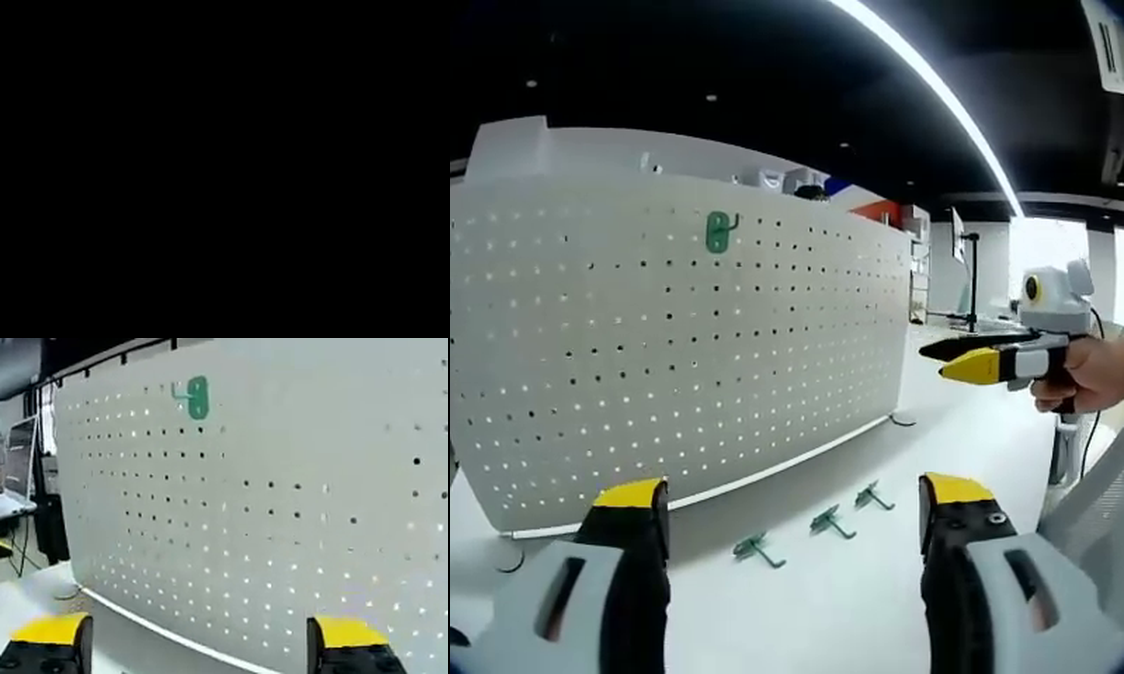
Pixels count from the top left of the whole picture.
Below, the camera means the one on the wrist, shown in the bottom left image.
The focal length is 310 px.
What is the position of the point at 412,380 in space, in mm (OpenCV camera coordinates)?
(149, -92, 196)

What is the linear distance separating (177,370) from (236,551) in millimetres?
202

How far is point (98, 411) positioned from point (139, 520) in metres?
0.17

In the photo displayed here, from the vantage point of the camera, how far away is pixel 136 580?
427 millimetres

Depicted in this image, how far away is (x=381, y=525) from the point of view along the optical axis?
237 millimetres

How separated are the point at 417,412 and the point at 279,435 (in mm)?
123

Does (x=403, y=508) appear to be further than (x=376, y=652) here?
Yes

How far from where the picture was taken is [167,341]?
371.6 cm

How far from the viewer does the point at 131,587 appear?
438 millimetres

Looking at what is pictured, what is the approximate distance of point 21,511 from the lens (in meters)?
0.69

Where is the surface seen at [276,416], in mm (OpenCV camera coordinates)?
(47, -78, 266)

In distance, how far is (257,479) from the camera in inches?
11.43

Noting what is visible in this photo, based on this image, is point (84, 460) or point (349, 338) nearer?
point (349, 338)

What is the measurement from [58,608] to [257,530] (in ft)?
1.26

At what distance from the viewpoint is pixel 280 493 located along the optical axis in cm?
28.1

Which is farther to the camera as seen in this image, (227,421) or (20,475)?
(20,475)

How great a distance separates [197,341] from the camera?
3.49m
